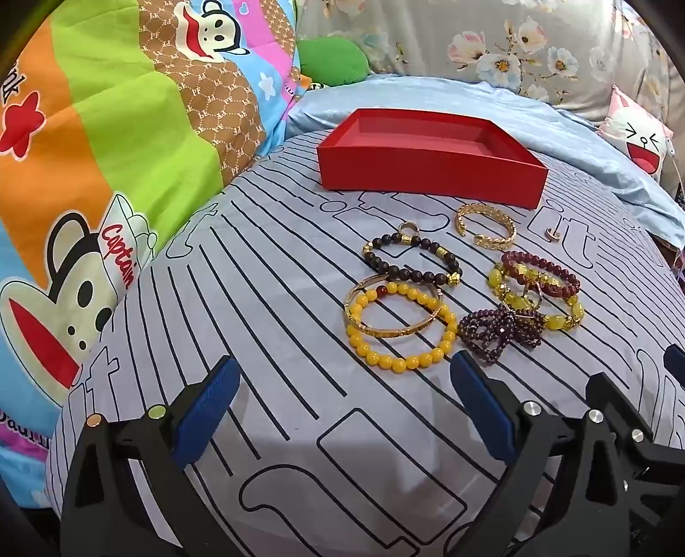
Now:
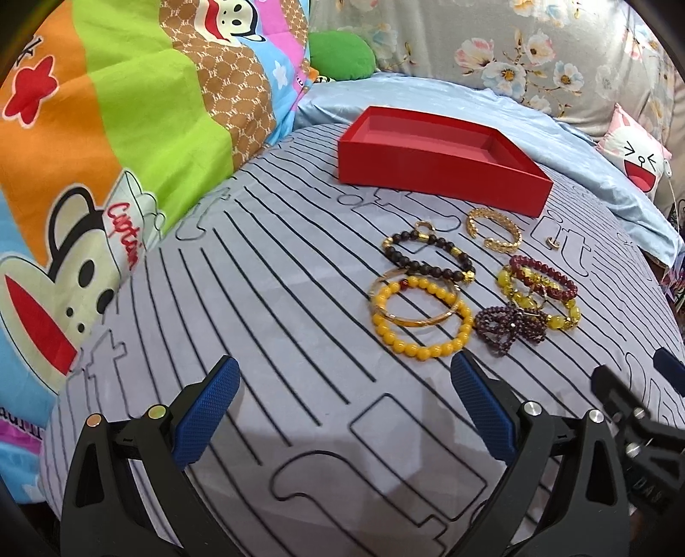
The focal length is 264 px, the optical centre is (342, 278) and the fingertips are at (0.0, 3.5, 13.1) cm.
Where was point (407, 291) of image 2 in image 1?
[386, 299]
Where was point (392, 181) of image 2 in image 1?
[377, 183]
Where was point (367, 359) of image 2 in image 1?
[339, 372]
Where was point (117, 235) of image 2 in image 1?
[112, 257]
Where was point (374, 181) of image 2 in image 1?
[359, 185]
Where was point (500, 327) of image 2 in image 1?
[488, 333]
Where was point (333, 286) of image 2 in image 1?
[309, 298]
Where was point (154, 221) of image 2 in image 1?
[147, 241]
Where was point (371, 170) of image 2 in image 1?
[354, 174]
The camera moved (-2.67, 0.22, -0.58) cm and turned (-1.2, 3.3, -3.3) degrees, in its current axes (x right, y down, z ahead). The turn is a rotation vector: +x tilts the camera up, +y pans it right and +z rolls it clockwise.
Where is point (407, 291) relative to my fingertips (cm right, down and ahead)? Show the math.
Match in image 1: (386, 299)
Lens distortion: small
With the camera's turn undone = (386, 299) rotated by (1.2, -3.3, 3.3) degrees = (369, 295)
Shift in x = 369 - 407 = -38 px
Pixels from centre = 369 - 342 = 27 px
Depth = (focal length · move right - pixels from centre · move ahead) / shift = (264 · (-2.67) - 27 · (-0.58)) / (-38) = (-704.88 - (-15.66)) / (-38) = -689.22 / (-38) = 18.1 cm
Right of the camera = (x - centre x) · depth / focal length = (407 - 342) · 18.1 / 264 = 4.5 cm
Down from the camera = (y - centre y) · depth / focal length = (291 - 278) · 18.1 / 264 = 0.9 cm
From the fingertips = (right, down, depth) - fingertips = (4.5, 0.9, 18.1) - (0.0, 3.5, 13.1) = (4.5, -2.6, 5.0) cm
Between the fingers? no
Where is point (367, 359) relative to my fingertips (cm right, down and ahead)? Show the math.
Match in image 1: (339, 372)
Lens distortion: small
With the camera's turn undone = (339, 372) rotated by (1.2, -3.3, 3.3) degrees = (319, 365)
Shift in x = 319 - 367 = -48 px
Pixels from centre = 319 - 342 = -23 px
Depth = (focal length · move right - pixels from centre · move ahead) / shift = (264 · (-2.67) - (-23) · (-0.58)) / (-48) = (-704.88 - 13.34) / (-48) = -718.22 / (-48) = 15.0 cm
Right of the camera = (x - centre x) · depth / focal length = (367 - 342) · 15.0 / 264 = 1.4 cm
Down from the camera = (y - centre y) · depth / focal length = (359 - 278) · 15.0 / 264 = 4.6 cm
From the fingertips = (right, down, depth) - fingertips = (1.4, 4.6, 15.0) - (0.0, 3.5, 13.1) = (1.4, 1.1, 1.9) cm
Between the fingers? no
